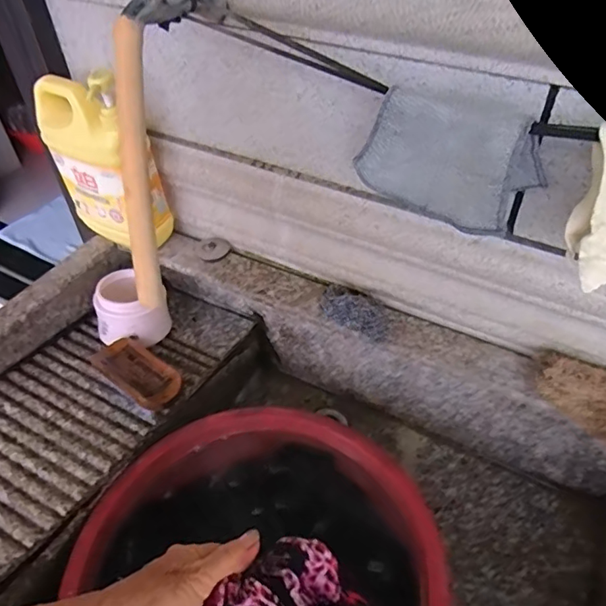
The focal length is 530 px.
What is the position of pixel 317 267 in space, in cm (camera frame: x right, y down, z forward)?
(1.9, -4.7, 69.2)

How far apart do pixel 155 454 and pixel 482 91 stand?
1.704 feet

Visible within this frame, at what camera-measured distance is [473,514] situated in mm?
687

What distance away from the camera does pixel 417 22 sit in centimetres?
42.2

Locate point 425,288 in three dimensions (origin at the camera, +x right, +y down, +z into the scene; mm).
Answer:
(143, -17, 614)

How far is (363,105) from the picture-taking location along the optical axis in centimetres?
51.9

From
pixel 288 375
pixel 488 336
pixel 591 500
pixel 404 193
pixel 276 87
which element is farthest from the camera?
pixel 288 375

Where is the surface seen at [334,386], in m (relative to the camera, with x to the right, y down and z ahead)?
(0.050, 0.129, 0.816)

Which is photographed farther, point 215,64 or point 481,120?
point 215,64

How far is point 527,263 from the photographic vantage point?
0.523 m

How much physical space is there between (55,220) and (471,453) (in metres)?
1.500

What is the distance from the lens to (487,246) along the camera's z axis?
21.26 inches

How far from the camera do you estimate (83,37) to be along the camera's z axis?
2.160ft

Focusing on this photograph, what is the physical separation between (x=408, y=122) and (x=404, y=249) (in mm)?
179

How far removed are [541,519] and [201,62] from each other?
69.5cm

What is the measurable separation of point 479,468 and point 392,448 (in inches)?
4.79

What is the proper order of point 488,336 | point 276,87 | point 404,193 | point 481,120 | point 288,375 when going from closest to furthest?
point 481,120 < point 404,193 < point 276,87 < point 488,336 < point 288,375

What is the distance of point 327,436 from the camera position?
633 millimetres

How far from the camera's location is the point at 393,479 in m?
0.597

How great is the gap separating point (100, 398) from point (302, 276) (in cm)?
30.5

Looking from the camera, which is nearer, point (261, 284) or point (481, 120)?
point (481, 120)

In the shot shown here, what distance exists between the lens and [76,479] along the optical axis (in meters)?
0.574
